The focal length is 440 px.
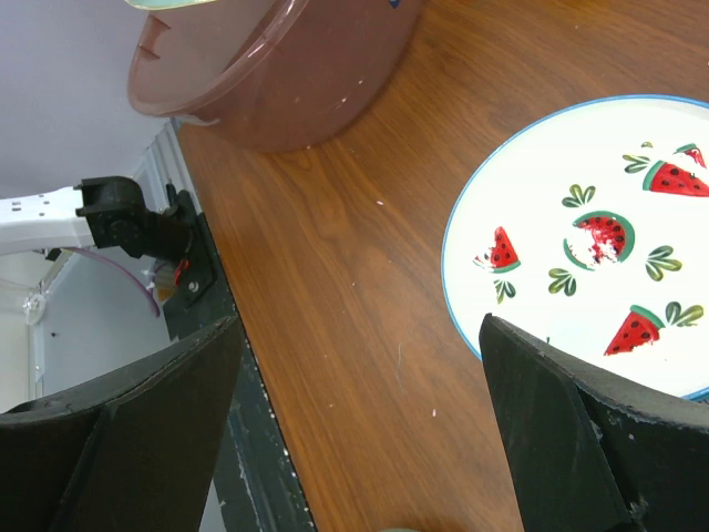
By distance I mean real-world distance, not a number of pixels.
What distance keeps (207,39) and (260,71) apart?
0.267 metres

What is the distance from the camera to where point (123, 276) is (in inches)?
29.34

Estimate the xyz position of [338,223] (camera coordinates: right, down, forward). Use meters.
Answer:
(-0.027, -0.055, 0.481)

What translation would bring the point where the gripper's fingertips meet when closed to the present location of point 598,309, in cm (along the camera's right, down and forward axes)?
(14.8, 0.5, 12.0)

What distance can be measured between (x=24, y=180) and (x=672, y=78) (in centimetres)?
94.3

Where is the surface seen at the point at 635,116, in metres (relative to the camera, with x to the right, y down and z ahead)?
(0.178, -0.102, 0.283)

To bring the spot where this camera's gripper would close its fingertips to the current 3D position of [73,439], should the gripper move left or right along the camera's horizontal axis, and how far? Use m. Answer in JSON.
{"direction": "left", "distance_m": 0.042}

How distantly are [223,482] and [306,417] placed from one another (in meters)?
0.134

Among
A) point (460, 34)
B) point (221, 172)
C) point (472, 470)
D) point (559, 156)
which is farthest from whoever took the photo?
point (221, 172)

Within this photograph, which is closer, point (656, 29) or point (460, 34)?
point (656, 29)

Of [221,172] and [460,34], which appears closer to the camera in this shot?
[460,34]

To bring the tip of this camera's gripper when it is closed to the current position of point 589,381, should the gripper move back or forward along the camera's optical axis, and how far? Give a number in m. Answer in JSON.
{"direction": "back", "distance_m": 0.062}

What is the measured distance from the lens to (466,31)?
44.3cm

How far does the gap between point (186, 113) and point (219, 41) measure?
0.743ft

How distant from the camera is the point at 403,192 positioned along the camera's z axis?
0.439 metres

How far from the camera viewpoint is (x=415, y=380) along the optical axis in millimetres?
379

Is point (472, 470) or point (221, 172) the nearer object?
point (472, 470)

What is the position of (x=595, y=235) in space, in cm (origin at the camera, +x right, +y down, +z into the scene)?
(15.2, -2.4, 28.3)

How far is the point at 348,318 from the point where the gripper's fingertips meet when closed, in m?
0.293

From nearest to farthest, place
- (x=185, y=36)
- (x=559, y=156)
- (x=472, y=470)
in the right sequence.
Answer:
(x=559, y=156)
(x=472, y=470)
(x=185, y=36)

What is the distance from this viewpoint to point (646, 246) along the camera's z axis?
0.264m

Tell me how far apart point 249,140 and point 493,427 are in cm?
41.3

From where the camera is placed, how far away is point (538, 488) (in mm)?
100

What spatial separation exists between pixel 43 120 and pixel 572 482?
0.893m

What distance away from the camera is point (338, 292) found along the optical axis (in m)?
0.457

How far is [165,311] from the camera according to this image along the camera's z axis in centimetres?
63.7

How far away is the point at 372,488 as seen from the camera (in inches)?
14.88
